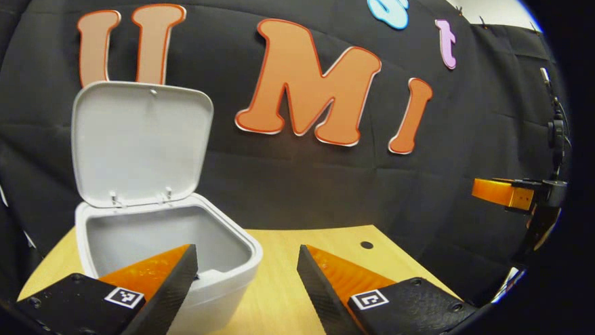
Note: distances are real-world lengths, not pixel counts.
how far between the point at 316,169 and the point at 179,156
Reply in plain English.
The actual distance between the point at 316,169 and the point at 179,156 is close to 403 mm.

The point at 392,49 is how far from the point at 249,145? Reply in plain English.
The point at 392,49 lies at a distance from the point at 249,145 of about 561 mm.

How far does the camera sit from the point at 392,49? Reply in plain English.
In this image, the depth of the point at 392,49 is roughly 548 mm.

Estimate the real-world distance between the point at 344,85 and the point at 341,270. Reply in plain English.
The estimated distance from the point at 341,270 to the point at 344,85 is 537 mm.

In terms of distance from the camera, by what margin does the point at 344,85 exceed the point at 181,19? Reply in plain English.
The difference in camera distance, the point at 344,85 minus the point at 181,19, is 237 mm.

